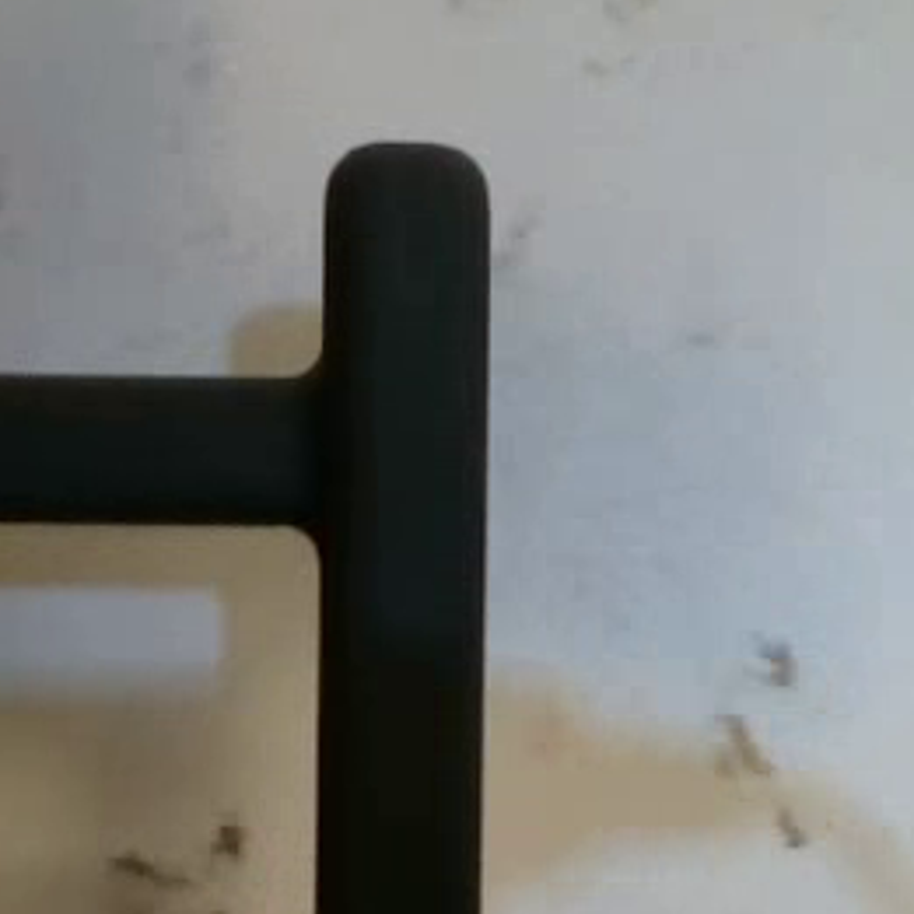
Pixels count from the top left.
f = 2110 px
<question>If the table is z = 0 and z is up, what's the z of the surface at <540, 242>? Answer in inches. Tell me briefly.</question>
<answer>It's 0.0 inches up.</answer>
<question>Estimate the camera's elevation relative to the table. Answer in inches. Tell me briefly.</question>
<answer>It's 10.2 inches up.</answer>
